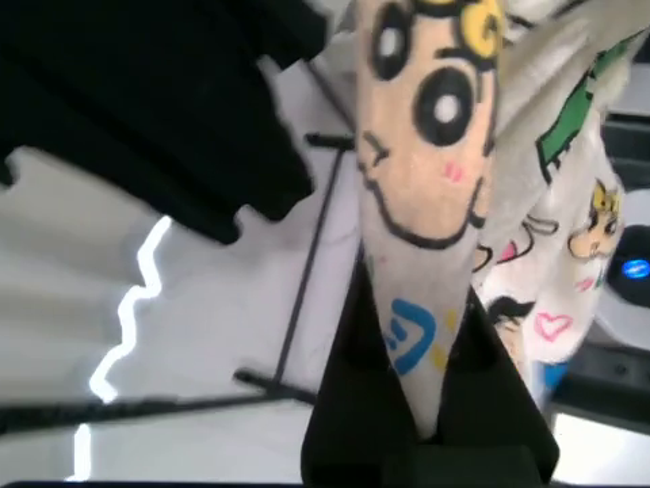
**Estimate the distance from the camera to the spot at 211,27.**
It's about 574 millimeters away.

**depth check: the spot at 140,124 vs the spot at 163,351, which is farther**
The spot at 163,351 lies farther out.

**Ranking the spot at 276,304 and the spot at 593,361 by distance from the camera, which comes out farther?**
The spot at 276,304, by depth.

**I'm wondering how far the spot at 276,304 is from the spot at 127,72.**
Roughly 803 millimeters in a straight line.

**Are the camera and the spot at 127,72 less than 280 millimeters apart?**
No.

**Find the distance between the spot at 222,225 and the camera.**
The depth is 879 millimeters.

